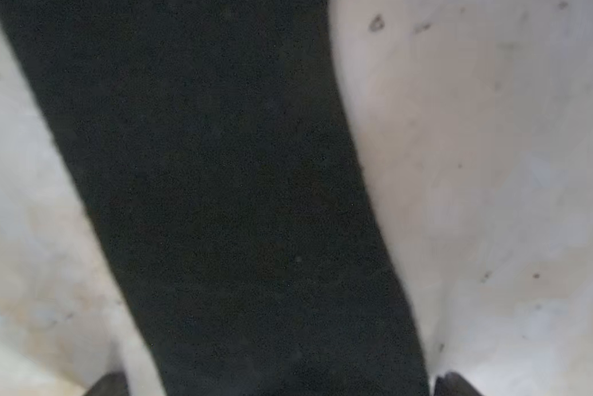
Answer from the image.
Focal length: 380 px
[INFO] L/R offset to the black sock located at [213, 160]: left by 10 millimetres
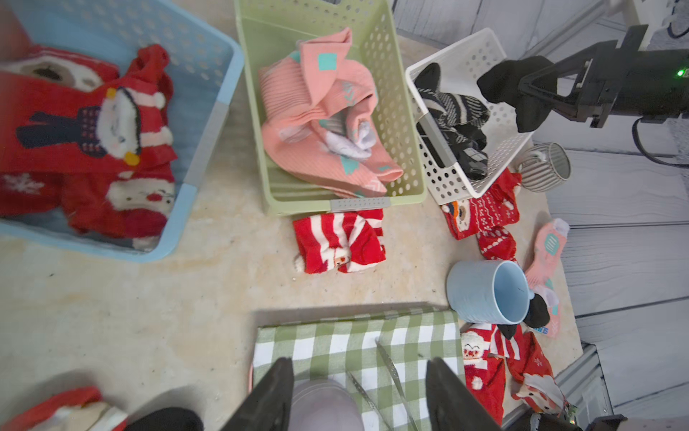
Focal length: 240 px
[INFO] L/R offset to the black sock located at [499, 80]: right by 199 millimetres
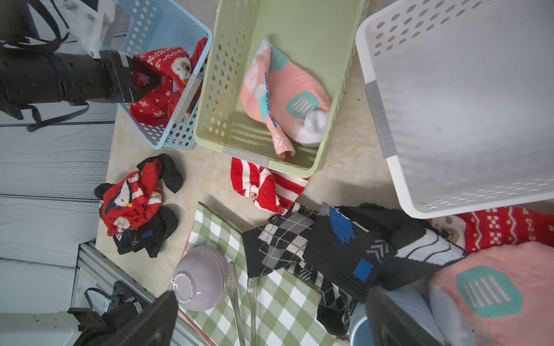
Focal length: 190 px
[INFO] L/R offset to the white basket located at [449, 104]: right by 218 millimetres
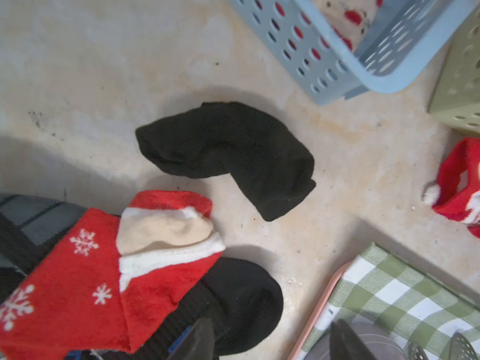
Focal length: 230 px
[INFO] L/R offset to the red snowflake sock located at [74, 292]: left by 116 millimetres
